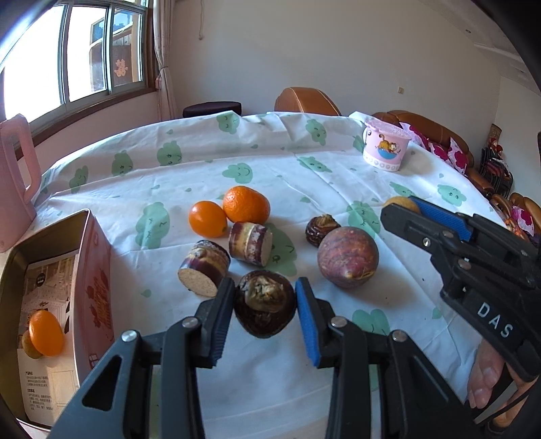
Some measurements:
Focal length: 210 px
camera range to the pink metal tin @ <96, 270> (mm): 127
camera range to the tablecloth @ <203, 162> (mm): 315
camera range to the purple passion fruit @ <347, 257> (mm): 135
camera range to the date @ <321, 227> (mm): 183
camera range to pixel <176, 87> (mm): 1818
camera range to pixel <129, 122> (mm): 1336
